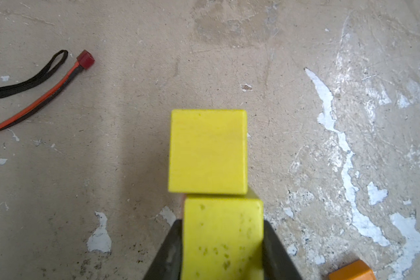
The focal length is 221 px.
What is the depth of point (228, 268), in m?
0.077
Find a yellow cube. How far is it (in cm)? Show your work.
Location: (223, 245)
Edge pixels: (182, 242), (261, 242)
Apparent span = 261 − 182 = 79 px
Real span ≈ 2.8 cm
Depth = focal length × real span / apparent span = 221 × 2.8 / 79 = 7.8 cm
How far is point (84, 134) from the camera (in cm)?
19.6
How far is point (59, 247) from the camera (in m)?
0.186
